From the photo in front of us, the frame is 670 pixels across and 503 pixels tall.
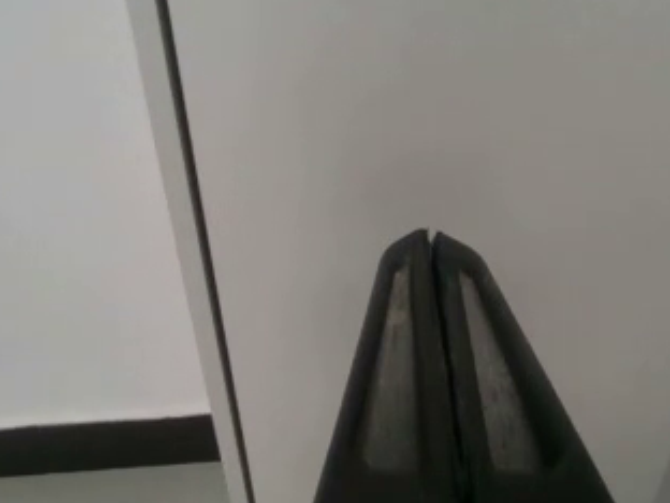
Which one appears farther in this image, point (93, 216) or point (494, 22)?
point (93, 216)

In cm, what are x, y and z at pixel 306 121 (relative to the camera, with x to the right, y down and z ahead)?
(-0.9, -4.1, 22.7)

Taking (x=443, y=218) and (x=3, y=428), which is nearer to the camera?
(x=443, y=218)

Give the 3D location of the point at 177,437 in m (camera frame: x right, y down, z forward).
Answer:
(-0.155, 0.184, 0.691)

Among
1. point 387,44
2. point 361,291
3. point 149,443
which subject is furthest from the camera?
point 149,443

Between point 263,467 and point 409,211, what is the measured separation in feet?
0.488

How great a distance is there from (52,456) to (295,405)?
487mm

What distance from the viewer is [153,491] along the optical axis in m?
0.691

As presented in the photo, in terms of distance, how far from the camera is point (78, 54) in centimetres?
48.6

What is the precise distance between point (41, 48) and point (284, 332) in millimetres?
317

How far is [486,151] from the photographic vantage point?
241 mm

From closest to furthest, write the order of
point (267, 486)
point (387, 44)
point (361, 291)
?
point (387, 44), point (361, 291), point (267, 486)

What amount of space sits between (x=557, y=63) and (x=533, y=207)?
0.177 feet

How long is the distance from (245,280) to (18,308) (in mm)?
417

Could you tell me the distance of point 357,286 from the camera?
26.8cm

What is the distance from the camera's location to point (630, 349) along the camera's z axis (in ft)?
0.995

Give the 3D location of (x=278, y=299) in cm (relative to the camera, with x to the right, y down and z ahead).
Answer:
(-2.1, 1.9, 26.8)

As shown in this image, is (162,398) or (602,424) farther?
(162,398)

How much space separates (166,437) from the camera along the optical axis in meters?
0.690

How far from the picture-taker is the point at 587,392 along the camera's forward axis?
12.43 inches

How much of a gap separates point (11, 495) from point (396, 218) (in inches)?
24.02

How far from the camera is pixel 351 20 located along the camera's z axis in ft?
0.691

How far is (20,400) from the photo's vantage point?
662 millimetres
